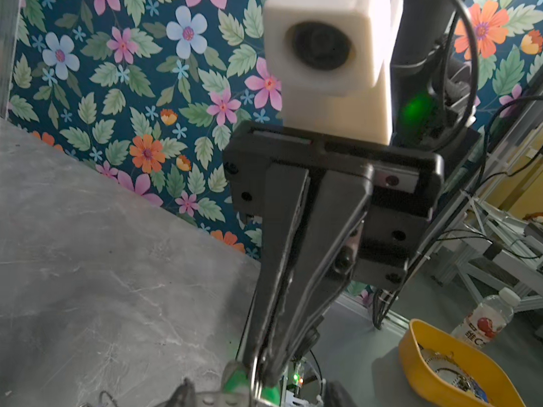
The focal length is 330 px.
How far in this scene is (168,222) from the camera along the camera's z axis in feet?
2.37

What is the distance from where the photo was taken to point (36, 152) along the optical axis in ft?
2.29

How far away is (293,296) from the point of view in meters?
0.13

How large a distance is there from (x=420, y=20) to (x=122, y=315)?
49.6 cm

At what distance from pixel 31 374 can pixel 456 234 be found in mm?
747

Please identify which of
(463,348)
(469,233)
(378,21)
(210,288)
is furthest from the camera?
(463,348)

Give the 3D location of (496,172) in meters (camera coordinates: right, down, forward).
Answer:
(0.429, -0.054, 0.653)

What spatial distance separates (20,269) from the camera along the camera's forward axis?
0.47 m

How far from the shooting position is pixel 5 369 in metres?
0.36

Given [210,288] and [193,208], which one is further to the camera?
[193,208]

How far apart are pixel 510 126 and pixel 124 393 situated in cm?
74.8

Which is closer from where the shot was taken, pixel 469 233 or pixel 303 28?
pixel 303 28

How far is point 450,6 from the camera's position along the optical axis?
18.5cm

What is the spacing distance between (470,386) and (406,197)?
0.76m

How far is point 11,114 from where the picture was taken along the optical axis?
797mm

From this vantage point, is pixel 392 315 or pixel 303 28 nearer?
pixel 303 28

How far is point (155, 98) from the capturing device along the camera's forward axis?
73.9 cm

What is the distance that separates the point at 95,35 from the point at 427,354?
38.05 inches

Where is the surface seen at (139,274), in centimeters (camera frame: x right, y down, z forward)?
(-22.9, 11.5, 56.7)

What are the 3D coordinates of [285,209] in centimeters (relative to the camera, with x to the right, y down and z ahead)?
(0.5, 0.3, 14.4)

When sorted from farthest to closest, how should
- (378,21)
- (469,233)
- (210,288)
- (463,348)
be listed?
1. (463,348)
2. (469,233)
3. (210,288)
4. (378,21)

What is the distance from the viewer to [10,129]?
2.351 ft

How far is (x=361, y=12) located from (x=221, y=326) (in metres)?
0.54
